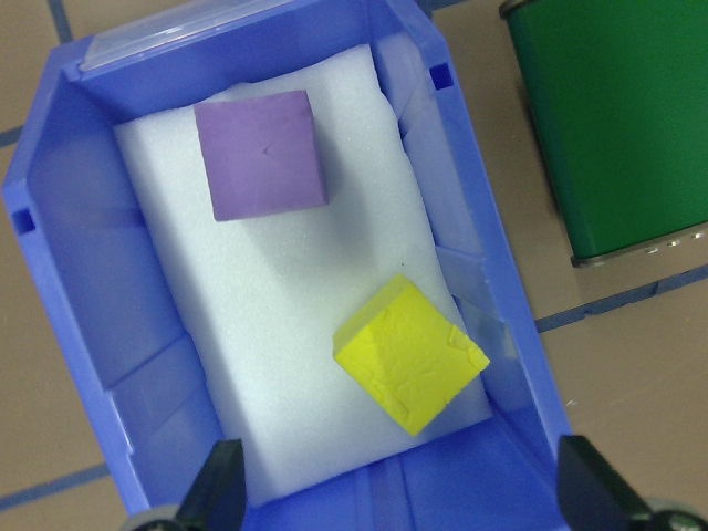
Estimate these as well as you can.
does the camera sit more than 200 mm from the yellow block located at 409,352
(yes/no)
yes
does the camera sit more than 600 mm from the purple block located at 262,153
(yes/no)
no
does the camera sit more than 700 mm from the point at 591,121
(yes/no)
no
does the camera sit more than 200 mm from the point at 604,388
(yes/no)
yes
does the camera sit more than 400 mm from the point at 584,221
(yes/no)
no
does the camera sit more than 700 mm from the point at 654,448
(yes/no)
no
